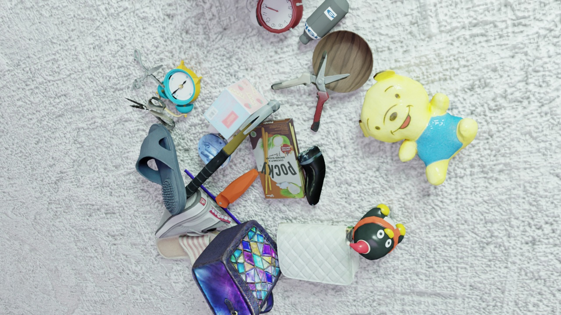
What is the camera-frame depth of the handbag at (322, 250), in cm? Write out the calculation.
Edges: (278, 255), (359, 255)
True size across the view ~ 19.6 cm
Size in pixels = 359 - 278 = 81 px
Focal length ~ 400 px
Distance = focal length * true size / size in pixels = 400 * 19.6 / 81 = 96.8 cm
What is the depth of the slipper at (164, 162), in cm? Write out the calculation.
Edges: (152, 124), (174, 215)
True size across the view ~ 22.5 cm
Size in pixels = sqrt((174 - 152)**2 + (215 - 124)**2) = 94 px
Distance = focal length * true size / size in pixels = 400 * 22.5 / 94 = 95.7 cm
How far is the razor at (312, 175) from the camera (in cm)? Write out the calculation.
Edges: (307, 149), (318, 202)
True size across the view ~ 12.2 cm
Size in pixels = sqrt((318 - 307)**2 + (202 - 149)**2) = 54 px
Distance = focal length * true size / size in pixels = 400 * 12.2 / 54 = 90.4 cm
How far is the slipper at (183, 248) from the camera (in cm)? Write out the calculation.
Edges: (156, 241), (219, 233)
True size across the view ~ 18.2 cm
Size in pixels = sqrt((219 - 156)**2 + (241 - 233)**2) = 64 px
Distance = focal length * true size / size in pixels = 400 * 18.2 / 64 = 113.8 cm
